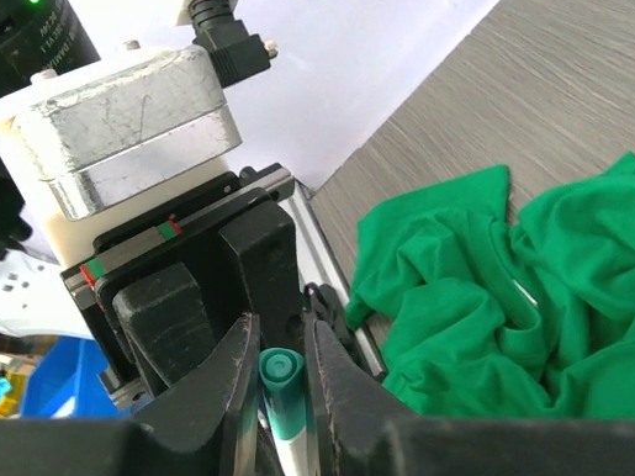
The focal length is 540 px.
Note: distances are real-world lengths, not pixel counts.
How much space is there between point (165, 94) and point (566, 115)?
1.357ft

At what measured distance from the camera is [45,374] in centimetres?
82.9

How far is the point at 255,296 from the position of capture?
164 millimetres

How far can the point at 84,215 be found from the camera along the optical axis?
0.338ft

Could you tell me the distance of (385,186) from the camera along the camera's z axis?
1.862 feet

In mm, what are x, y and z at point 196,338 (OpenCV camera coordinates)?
(-36, 30, 155)

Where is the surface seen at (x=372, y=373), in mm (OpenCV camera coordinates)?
(47, 116, 455)

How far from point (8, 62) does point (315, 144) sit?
0.53 metres

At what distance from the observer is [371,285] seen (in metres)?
0.46

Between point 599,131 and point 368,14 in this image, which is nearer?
point 599,131

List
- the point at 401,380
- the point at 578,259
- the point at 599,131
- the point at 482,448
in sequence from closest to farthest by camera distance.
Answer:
1. the point at 482,448
2. the point at 578,259
3. the point at 401,380
4. the point at 599,131

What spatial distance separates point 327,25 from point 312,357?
1.797 feet

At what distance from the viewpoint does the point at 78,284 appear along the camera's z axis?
0.15 metres

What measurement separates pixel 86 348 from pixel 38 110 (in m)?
0.73

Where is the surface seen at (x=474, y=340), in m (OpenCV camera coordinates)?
(0.103, 0.069, 0.356)

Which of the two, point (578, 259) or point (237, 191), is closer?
point (237, 191)

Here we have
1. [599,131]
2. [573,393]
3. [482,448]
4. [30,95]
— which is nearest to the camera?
[482,448]

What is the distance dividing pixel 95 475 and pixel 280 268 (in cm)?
13.5

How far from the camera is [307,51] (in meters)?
0.61

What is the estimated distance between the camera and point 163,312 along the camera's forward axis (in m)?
0.14

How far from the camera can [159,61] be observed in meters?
0.11

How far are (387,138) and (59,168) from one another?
52.8 cm

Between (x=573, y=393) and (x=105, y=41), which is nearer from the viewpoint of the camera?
(x=573, y=393)
